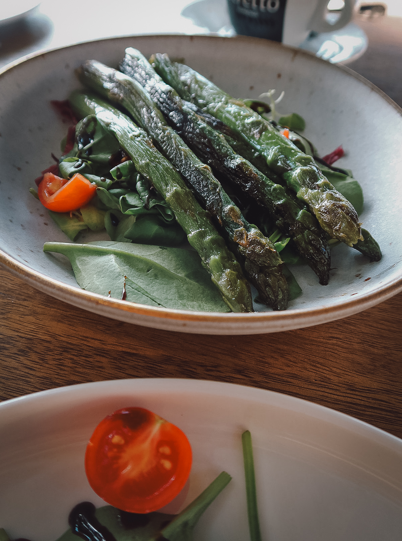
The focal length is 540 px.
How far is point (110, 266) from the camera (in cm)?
19.7
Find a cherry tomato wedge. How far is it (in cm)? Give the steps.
Position in the image: (137, 460)
Opposite edges: (89, 440), (186, 481)
Span in the image = sqrt((186 - 89)^2 + (481 - 440)^2) = 105 px
Physical span ≈ 3.1 cm
Distance = focal length * physical span / span in the image = 540 * 3.1 / 105 = 15.9 cm
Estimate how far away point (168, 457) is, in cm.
15.8
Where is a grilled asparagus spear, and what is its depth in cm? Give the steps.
Position in the image: (199, 179)
Opposite edges: (94, 60), (285, 307)
Span in the image = sqrt((285 - 94)^2 + (307 - 60)^2) = 312 px
Physical span ≈ 12.4 cm
Distance = focal length * physical span / span in the image = 540 * 12.4 / 312 = 21.5 cm
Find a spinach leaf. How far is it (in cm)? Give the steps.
Position in the image: (142, 273)
Opposite edges: (43, 249), (219, 292)
Span in the image = sqrt((219 - 43)^2 + (292 - 249)^2) = 181 px
Physical span ≈ 6.7 cm
Distance = focal length * physical span / span in the image = 540 * 6.7 / 181 = 20.0 cm
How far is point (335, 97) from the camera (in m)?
0.27
